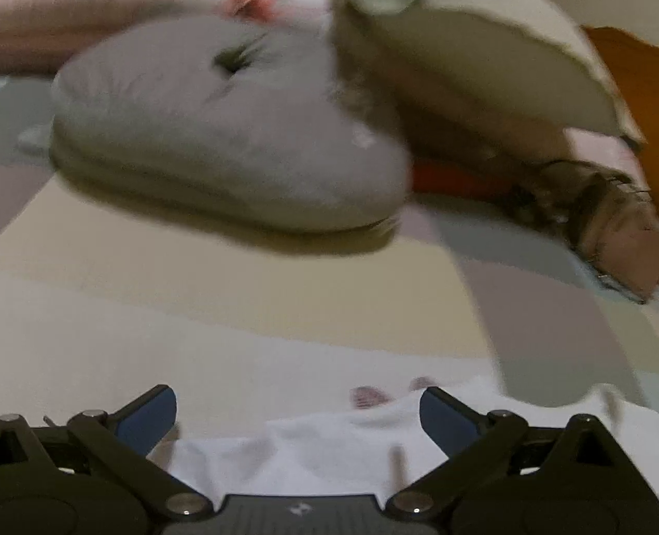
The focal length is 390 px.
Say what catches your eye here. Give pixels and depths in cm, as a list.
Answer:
- white shirt (304, 446): 15.8 cm
- patchwork bedcover (199, 286): 21.3 cm

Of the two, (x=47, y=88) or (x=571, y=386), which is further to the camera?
(x=47, y=88)

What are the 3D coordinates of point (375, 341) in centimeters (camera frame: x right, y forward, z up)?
(2.8, 22.8, -4.4)

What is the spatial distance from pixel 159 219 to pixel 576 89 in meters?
0.450

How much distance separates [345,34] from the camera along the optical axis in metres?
0.411

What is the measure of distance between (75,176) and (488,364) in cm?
33.5

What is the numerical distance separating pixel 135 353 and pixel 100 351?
0.059ft

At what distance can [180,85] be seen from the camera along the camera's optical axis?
0.241 metres

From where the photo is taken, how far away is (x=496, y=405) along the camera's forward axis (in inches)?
8.29

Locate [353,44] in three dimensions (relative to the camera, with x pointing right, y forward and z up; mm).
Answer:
(33, 413, 271)

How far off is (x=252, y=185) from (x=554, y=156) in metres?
0.520

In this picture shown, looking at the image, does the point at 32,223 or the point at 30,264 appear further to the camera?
the point at 32,223

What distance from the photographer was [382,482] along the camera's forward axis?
0.155m

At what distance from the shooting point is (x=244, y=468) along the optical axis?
140 mm

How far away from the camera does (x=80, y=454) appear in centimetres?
7.2

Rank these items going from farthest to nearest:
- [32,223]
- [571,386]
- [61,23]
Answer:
[61,23]
[571,386]
[32,223]

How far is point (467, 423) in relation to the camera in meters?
0.104

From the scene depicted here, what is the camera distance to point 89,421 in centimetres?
7.8
